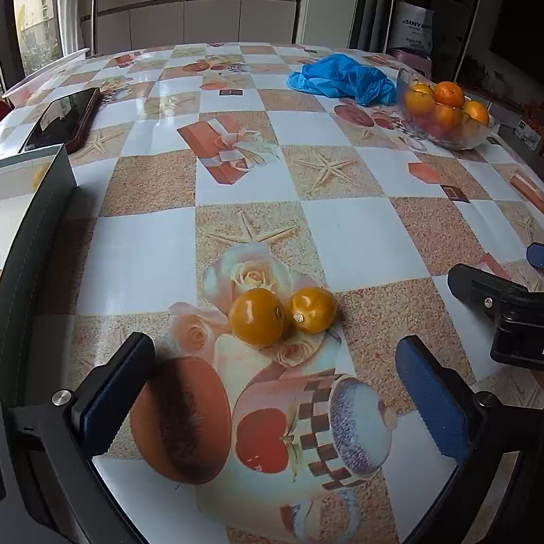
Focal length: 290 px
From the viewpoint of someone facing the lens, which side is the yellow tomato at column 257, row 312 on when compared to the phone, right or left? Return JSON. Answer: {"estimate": "left"}
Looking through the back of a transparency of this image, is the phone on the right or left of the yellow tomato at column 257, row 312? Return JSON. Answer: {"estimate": "right"}
